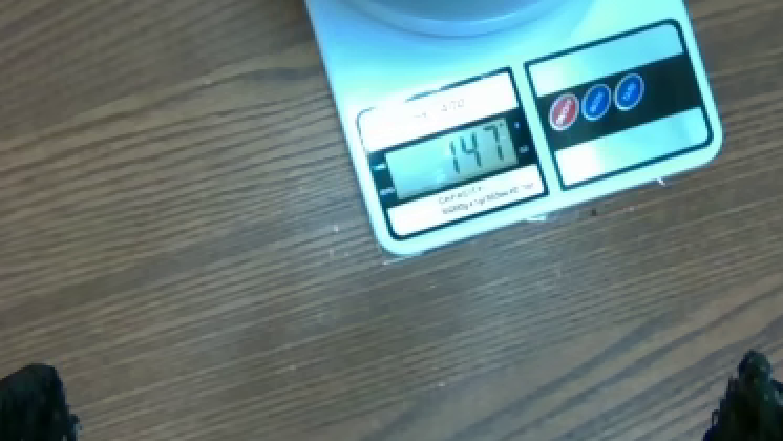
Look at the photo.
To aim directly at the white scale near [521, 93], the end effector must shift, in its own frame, down.
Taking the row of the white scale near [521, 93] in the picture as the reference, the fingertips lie below it.
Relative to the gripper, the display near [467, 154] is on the right.
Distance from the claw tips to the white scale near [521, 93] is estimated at 8.1 inches.
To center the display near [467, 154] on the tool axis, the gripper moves 1.0 inches to the right and 1.9 inches down.
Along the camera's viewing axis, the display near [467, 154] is 11.2 inches out.
